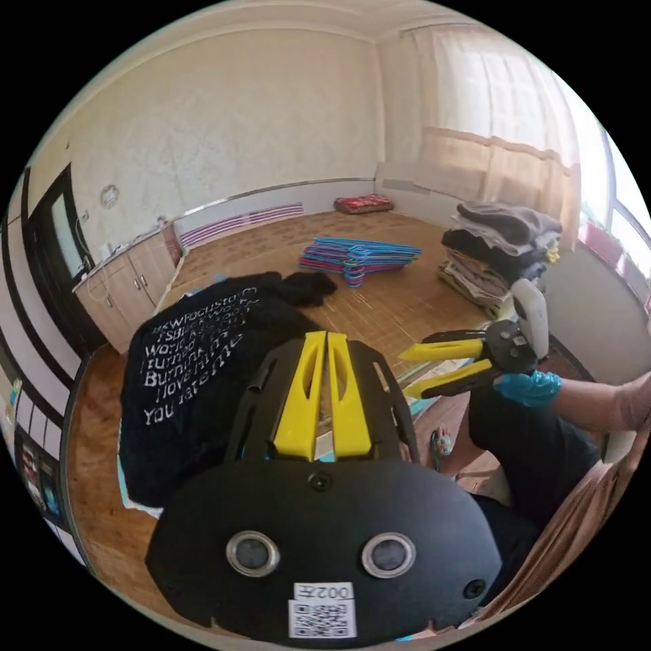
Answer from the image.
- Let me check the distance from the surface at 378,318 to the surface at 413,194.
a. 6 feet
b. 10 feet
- a. 6 feet
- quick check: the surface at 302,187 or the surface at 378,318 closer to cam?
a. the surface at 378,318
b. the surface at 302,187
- a. the surface at 378,318
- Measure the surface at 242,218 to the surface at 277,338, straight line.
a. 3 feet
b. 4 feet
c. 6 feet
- c. 6 feet
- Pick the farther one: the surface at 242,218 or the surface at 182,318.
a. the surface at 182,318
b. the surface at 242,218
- b. the surface at 242,218
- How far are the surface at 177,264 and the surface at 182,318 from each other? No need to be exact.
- 4 feet.
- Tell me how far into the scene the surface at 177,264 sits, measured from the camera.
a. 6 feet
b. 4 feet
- b. 4 feet
